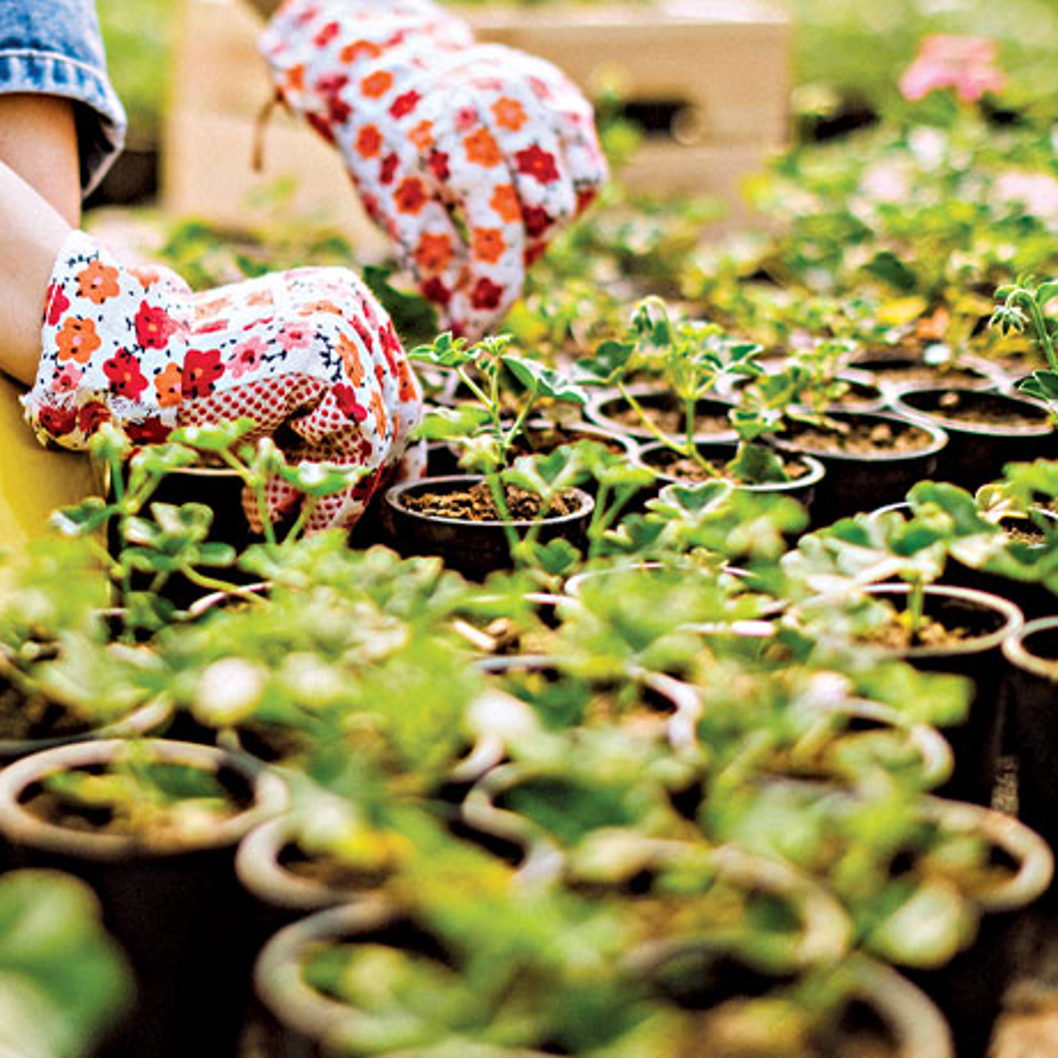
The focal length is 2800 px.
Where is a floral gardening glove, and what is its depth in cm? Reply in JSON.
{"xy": [226, 366], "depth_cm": 118.5}
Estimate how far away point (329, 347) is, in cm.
118.0
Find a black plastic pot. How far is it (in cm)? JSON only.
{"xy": [315, 893], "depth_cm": 89.5}
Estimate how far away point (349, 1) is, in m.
1.496
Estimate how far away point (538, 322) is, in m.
1.488
